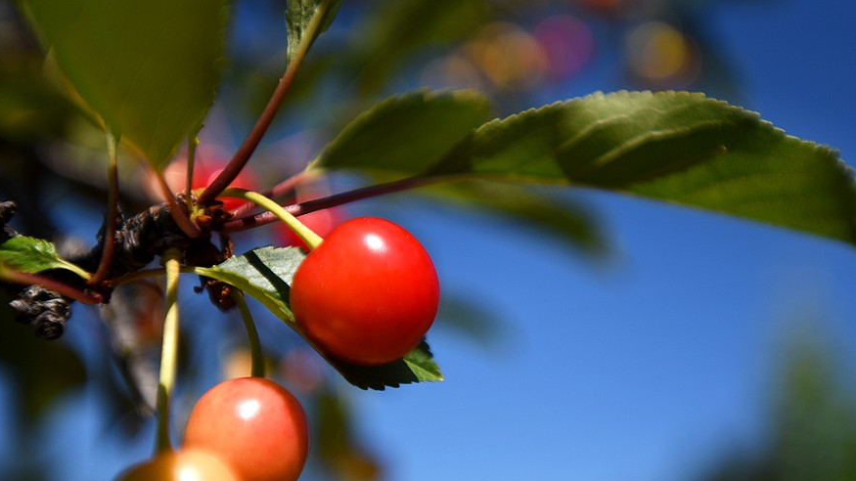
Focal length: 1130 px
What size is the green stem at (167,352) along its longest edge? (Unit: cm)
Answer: 2.6 centimetres
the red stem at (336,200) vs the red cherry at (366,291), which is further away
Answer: The red stem
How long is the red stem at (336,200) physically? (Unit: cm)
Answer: 3.5 centimetres
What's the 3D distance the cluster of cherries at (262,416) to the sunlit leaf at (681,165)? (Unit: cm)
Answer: 7.0 centimetres
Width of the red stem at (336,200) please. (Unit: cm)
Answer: 0.2 centimetres
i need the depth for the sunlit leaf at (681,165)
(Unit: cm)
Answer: 16.5 centimetres
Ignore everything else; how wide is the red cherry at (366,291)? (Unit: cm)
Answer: 1.9 centimetres
